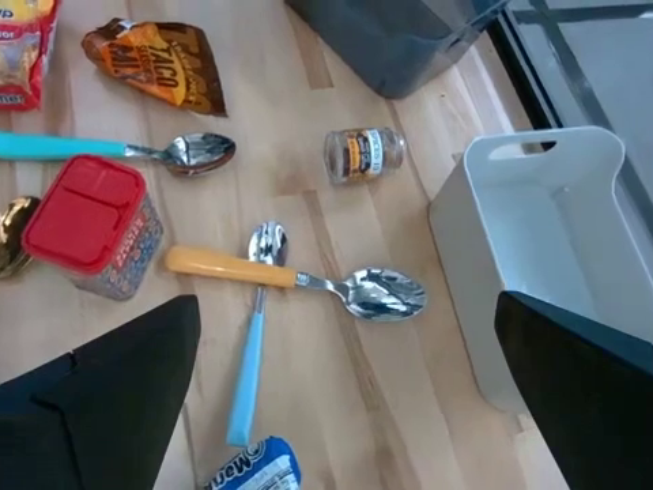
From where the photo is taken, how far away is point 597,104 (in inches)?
65.50

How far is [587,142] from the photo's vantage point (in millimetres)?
339

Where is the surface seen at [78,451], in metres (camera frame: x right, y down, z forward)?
(-0.034, 0.028, 0.060)

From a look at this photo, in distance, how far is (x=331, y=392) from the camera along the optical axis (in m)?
0.31

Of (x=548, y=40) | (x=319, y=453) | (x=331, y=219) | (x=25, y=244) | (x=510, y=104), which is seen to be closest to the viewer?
(x=25, y=244)

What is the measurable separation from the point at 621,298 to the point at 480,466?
17.0 cm

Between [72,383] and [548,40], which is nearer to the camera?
[72,383]

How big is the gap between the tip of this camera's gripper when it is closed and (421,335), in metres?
0.24

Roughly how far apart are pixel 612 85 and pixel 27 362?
205.6 cm

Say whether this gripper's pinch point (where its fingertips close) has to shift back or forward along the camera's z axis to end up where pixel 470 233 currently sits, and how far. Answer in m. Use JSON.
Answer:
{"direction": "forward", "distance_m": 0.196}

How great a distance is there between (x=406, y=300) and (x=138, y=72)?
27.2cm

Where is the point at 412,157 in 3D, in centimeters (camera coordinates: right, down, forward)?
(7.6, -7.8, 39.4)

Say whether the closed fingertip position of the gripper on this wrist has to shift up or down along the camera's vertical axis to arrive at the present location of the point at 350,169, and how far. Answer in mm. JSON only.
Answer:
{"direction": "up", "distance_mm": 76}

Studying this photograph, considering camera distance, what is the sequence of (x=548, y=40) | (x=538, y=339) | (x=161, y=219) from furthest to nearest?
(x=548, y=40) > (x=161, y=219) > (x=538, y=339)

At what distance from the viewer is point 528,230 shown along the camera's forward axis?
0.39 meters

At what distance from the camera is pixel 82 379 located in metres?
0.07

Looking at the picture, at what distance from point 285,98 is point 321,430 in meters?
0.27

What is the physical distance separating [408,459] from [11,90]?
0.39 m

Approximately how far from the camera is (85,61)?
36.4cm

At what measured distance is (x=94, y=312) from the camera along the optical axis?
301mm

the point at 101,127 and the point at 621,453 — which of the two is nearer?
the point at 621,453

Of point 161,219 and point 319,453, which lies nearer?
point 319,453

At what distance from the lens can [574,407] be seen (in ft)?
0.27

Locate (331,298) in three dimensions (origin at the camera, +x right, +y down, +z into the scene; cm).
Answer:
(0.3, 4.0, 33.6)

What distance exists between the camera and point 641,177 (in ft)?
5.18

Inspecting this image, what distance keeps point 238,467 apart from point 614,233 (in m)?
0.32

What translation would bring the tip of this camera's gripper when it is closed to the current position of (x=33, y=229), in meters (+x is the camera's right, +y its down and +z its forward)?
(-0.166, -0.026, 0.125)
